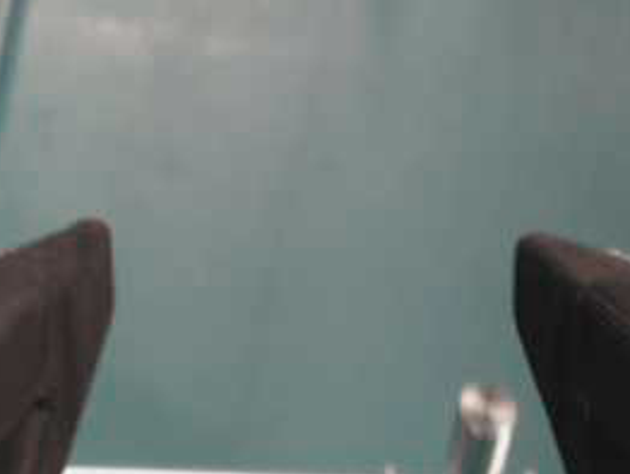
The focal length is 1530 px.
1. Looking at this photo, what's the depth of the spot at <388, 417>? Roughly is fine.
41 cm
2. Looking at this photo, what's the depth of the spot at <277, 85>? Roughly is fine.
49 cm
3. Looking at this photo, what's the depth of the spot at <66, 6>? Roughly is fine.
51 cm
